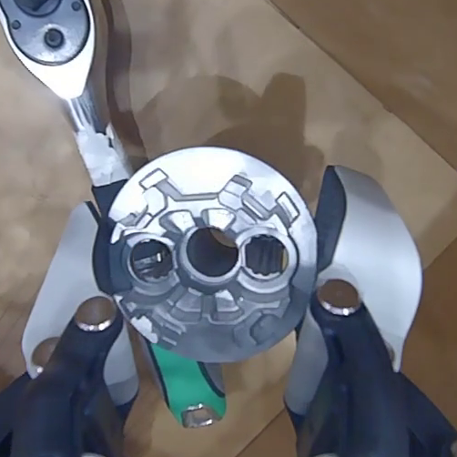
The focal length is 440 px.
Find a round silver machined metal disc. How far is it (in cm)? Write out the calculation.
Pixel: (208, 208)
Edges: (210, 147), (218, 361)
Size in pixels = √((218 − 210)² + (361 − 147)²) = 214 px
True size ≈ 5.2 cm
Depth = focal length × true size / size in pixels = 440 × 5.2 / 214 = 10.7 cm
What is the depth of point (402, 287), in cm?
8.6
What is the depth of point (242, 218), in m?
0.104
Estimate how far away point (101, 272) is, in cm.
10.2
